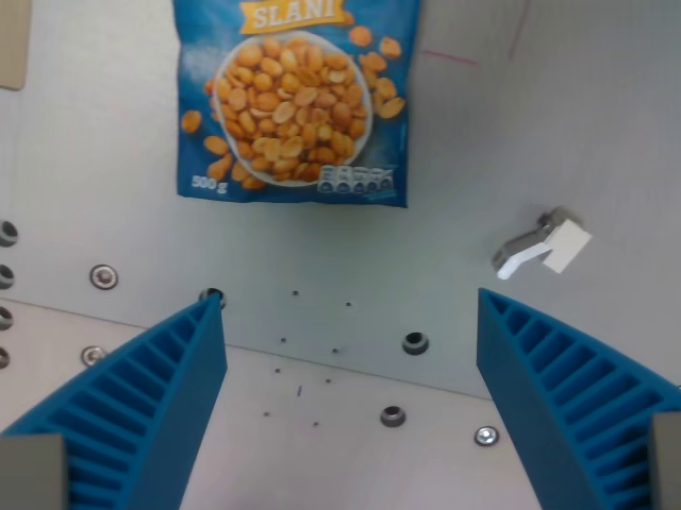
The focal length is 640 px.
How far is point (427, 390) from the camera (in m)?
0.459
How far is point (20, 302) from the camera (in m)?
0.429
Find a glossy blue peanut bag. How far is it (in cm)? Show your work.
Position in the image: (292, 84)
Opposite edges: (180, 103), (405, 103)
Size in the image = 405 − 180 = 225 px
True size ≈ 12.7 cm
Depth = focal length × true size ÷ size in the image = 640 × 12.7 ÷ 225 = 36.1 cm
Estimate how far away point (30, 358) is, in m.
0.445
